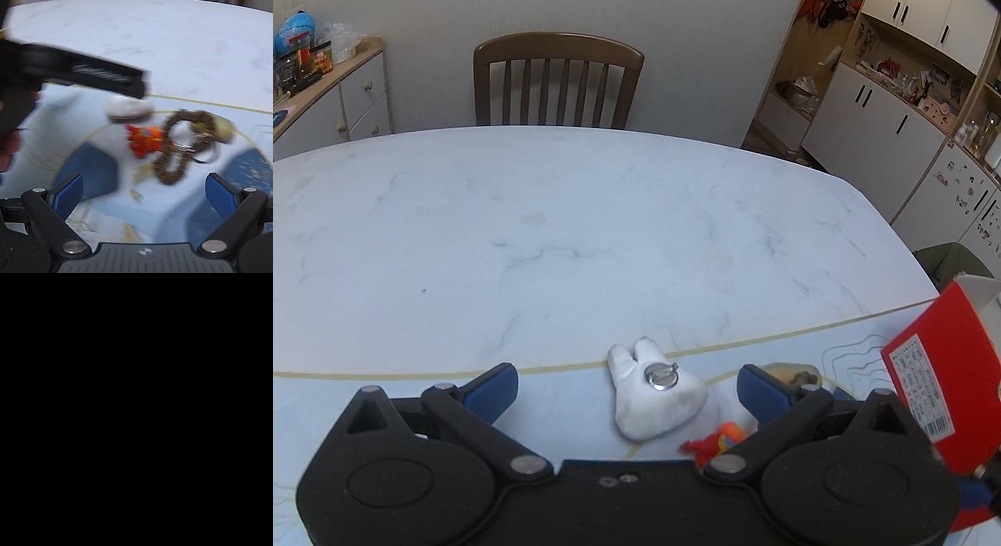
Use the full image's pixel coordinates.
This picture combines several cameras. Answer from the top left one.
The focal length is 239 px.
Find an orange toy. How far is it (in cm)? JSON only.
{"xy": [147, 141], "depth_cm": 24.9}
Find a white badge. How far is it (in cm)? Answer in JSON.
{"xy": [128, 108], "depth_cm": 26.5}
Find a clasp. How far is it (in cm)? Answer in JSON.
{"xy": [180, 148], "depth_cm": 24.6}
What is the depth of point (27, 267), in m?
0.044
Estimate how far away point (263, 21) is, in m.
0.408
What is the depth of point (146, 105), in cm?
27.0
